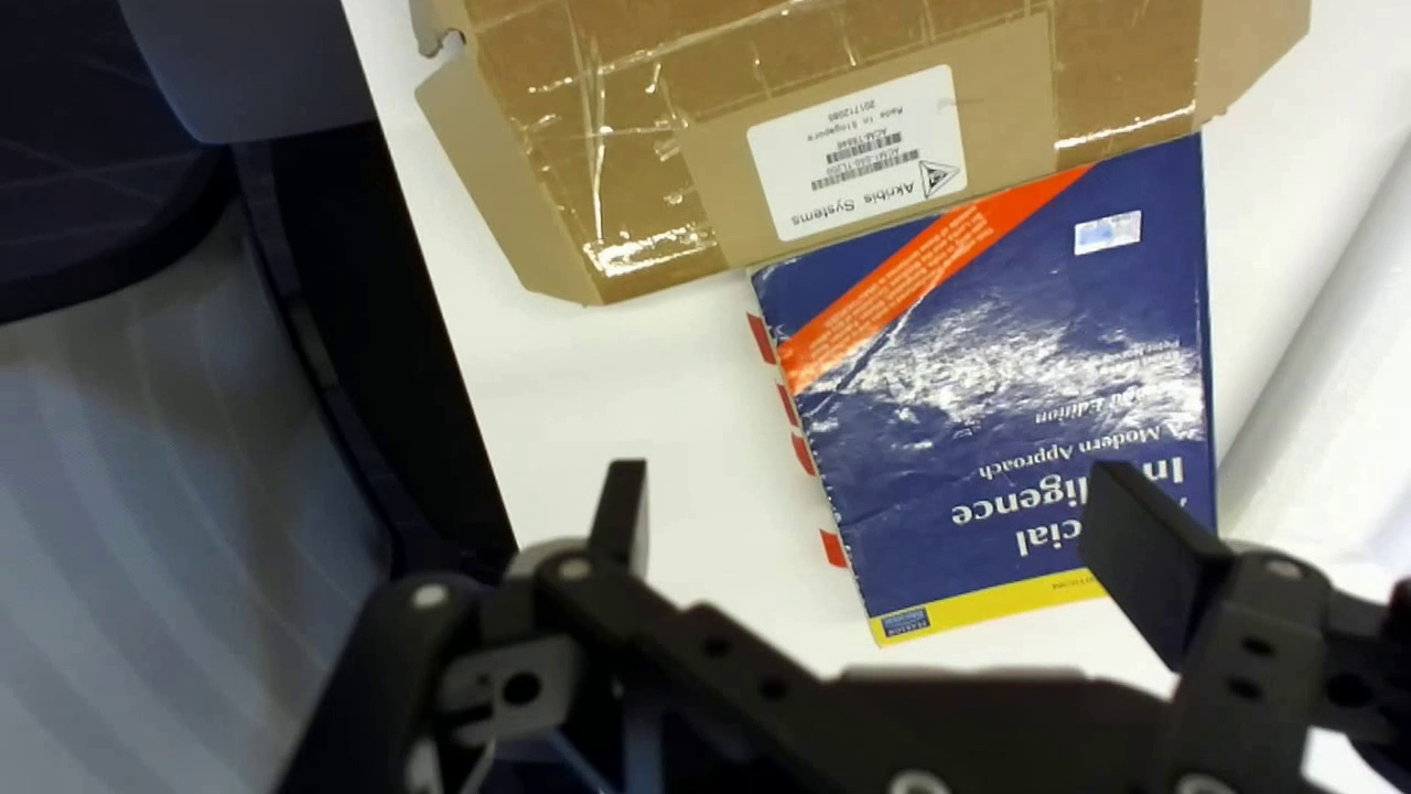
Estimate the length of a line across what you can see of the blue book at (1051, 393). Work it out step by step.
Actual size ≈ 17.7 cm
Edge pixels: (815, 468), (1208, 344)
Apparent size = sqrt((1208 - 815)^2 + (468 - 344)^2) = 412 px
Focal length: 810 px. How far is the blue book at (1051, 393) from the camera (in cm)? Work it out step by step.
Distance from the camera = focal length * actual size / apparent size = 810 * 17.7 / 412 = 34.8 cm
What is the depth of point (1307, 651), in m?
0.091
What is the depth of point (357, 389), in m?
0.764
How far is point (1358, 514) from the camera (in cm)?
43.4
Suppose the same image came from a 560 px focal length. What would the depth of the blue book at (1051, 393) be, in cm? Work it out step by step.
Distance from the camera = focal length * actual size / apparent size = 560 * 17.7 / 412 = 24.1 cm
